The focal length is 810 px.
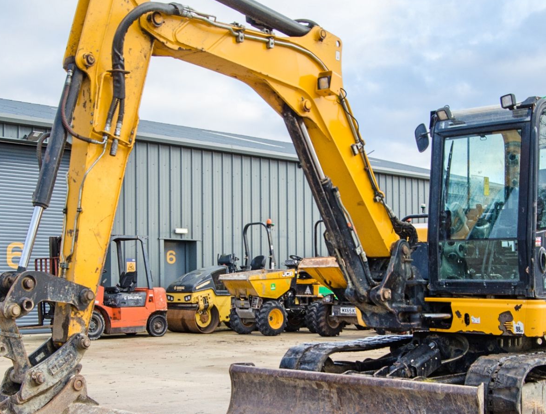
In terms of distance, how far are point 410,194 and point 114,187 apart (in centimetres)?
2450

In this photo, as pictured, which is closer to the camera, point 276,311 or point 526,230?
point 526,230

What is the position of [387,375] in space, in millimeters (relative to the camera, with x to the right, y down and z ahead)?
(1060, 1557, 7399)

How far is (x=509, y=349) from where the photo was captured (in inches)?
298

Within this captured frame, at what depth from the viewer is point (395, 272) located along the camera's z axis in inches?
300

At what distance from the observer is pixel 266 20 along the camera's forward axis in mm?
6972

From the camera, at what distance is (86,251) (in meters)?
5.50

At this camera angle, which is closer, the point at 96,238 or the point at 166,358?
the point at 96,238

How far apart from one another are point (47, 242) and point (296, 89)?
15287 millimetres

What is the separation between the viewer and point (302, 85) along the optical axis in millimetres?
7264

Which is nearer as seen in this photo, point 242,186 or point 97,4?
point 97,4

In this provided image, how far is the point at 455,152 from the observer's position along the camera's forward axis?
7839 mm

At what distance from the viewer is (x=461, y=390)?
613 cm

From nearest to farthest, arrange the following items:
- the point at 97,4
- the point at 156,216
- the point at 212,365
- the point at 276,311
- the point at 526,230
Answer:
the point at 97,4 → the point at 526,230 → the point at 212,365 → the point at 276,311 → the point at 156,216

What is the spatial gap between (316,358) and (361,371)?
626mm

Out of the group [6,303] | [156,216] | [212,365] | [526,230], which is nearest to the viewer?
[6,303]

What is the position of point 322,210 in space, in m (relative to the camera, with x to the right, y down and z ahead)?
(0.46, 0.04, 7.55)

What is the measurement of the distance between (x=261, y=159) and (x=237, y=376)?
17.5 metres

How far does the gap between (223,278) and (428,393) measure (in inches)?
508

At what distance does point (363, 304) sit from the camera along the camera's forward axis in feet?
25.3

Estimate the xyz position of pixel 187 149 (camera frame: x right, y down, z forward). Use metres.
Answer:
(-2.42, -1.63, 23.22)

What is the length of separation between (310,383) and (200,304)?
42.4 feet

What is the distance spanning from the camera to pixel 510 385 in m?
6.57
